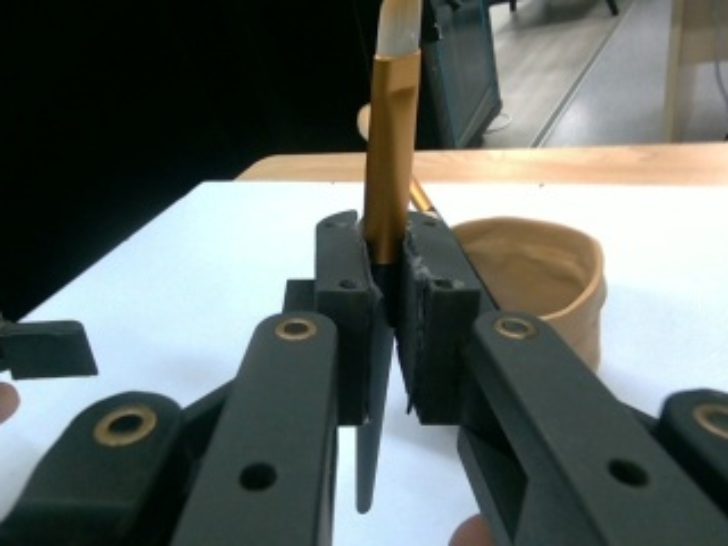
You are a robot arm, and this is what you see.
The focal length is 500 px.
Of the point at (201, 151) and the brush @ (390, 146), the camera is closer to the brush @ (390, 146).
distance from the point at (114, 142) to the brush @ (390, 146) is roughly 118.8 centimeters
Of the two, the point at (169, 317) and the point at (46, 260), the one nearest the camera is the point at (169, 317).
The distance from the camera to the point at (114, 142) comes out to 109.8 centimeters.
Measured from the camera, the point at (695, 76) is 140.3 centimeters away.
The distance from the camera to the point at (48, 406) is 33.5 centimeters.
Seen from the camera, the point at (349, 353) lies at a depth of 8.2 centimeters.
